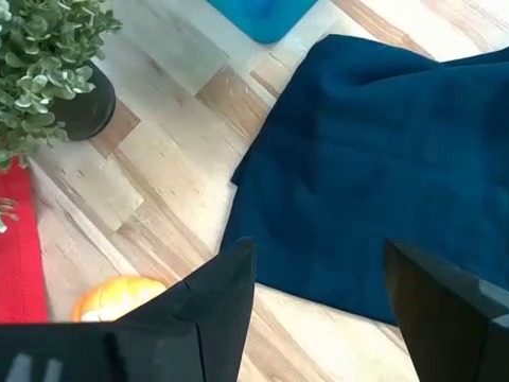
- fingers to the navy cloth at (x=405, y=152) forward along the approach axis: 15.0 cm.
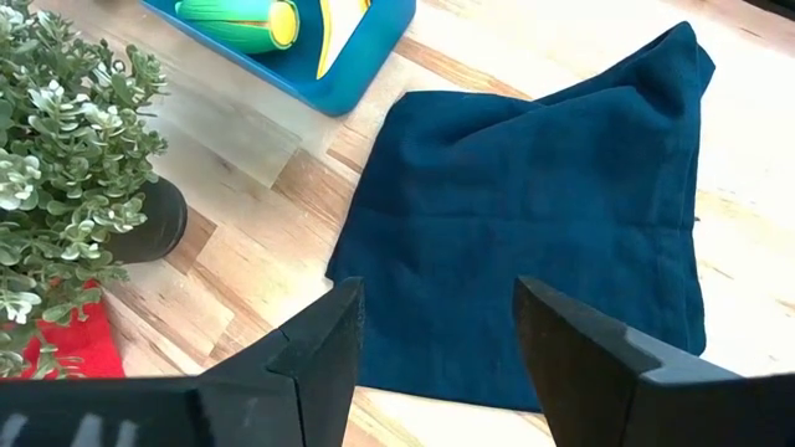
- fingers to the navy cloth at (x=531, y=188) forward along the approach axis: 15.0 cm.
